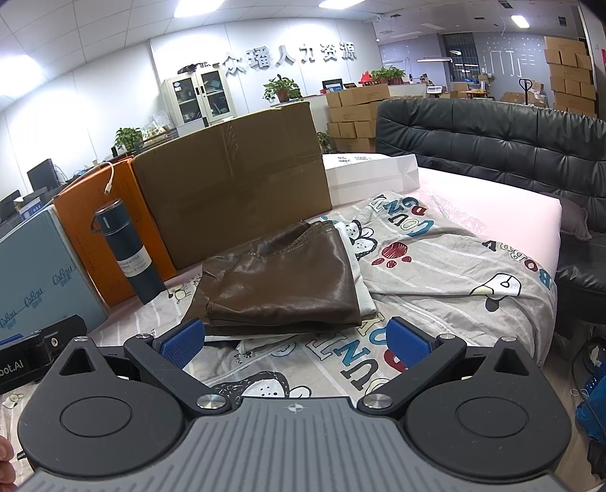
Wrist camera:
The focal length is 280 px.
Input: For this image, determine the depth of the spot at pixel 474,154. Give it in m. Leave out the unit.
Output: 1.30
Input: between the spot at pixel 189,338 and the spot at pixel 411,299 which is further from camera
Output: spot at pixel 411,299
Input: What's the length of the vector from the spot at pixel 411,299 to the spot at pixel 170,67? Give it in m. Leave out the unit.
Output: 4.32
Input: Along the viewing direction, how far away is the spot at pixel 449,70? Give it in m. Leave out the unit.
Output: 5.42
Input: What's the z-distance of the spot at pixel 434,61 from the camera? Give it in m. Leave out the unit.
Output: 5.28
Input: Guess how far the spot at pixel 170,67 is from the lens. Give it in m. Leave out the unit.
Output: 3.11
